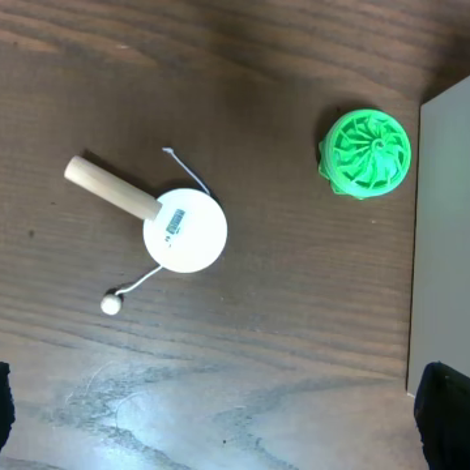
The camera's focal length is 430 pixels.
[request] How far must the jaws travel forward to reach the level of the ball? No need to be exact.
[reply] About 170 millimetres.
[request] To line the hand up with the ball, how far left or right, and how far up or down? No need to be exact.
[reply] Just 92 millimetres to the right and 7 millimetres up.
